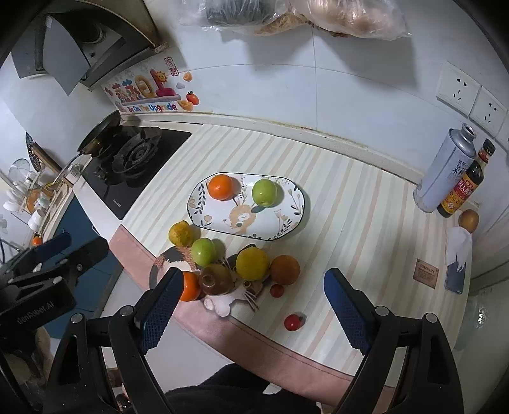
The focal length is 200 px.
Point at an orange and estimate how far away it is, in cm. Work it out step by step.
Location: (221, 184)
Edge pixels: (220, 174), (220, 200)
Size in the image = 200 - 174 = 26 px
Real size ≈ 6.0 cm
Distance from the camera = focal length * real size / size in the image = 200 * 6.0 / 26 = 46.2 cm
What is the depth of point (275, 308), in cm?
34.6
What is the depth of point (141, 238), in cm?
49.1
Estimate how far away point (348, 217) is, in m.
0.399
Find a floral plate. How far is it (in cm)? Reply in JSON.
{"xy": [239, 216], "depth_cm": 44.8}
